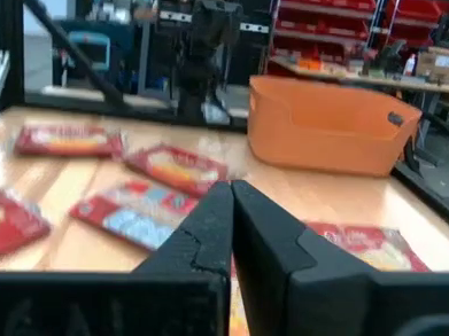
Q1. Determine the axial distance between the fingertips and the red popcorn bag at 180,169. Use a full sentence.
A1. Projected onto the approach axis, the distance from the fingertips to the red popcorn bag at 180,169 comes to 383 mm.

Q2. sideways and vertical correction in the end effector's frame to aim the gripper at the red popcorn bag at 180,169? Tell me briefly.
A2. Shift 26 mm left and 182 mm down.

